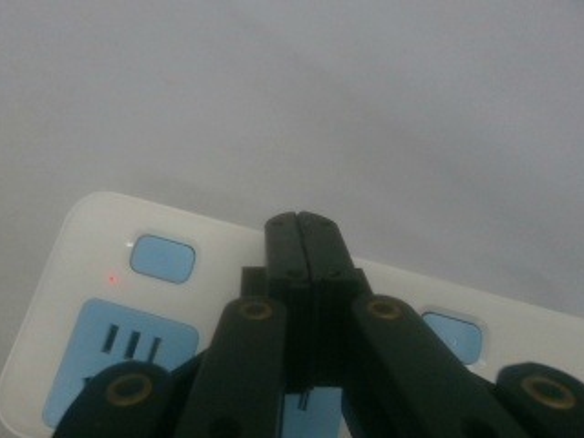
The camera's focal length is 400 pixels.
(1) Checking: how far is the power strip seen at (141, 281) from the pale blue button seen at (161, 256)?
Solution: 0.9 cm
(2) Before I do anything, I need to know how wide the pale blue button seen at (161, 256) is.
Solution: 1.1 cm
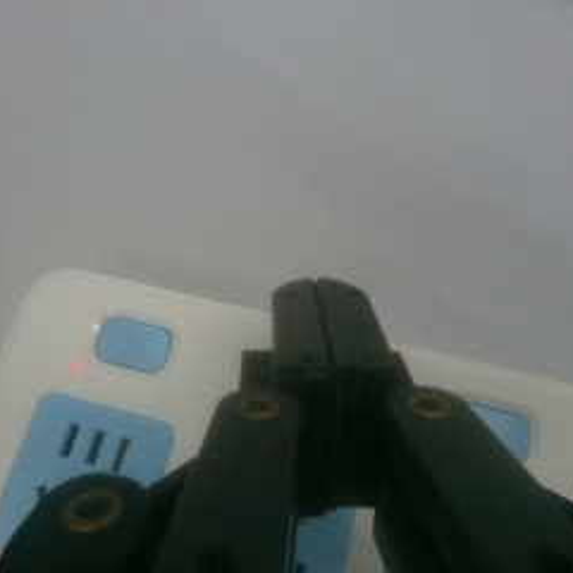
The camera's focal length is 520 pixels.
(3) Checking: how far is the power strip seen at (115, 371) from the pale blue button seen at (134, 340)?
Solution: 0.8 cm
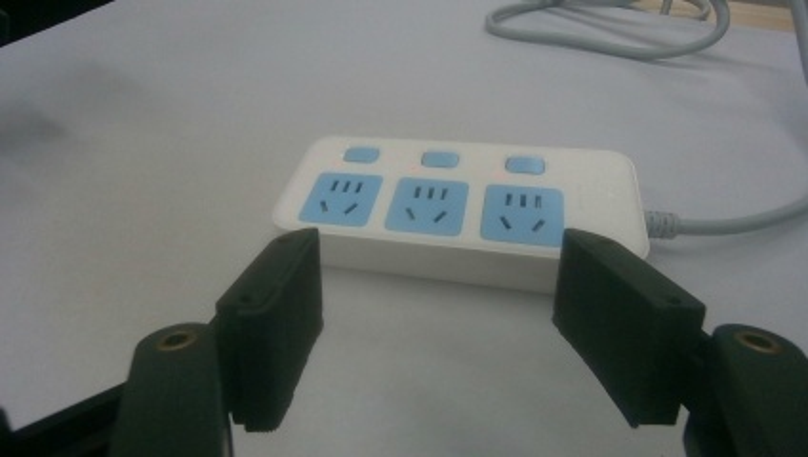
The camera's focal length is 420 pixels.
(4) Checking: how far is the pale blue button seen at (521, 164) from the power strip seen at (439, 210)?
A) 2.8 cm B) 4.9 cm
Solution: B
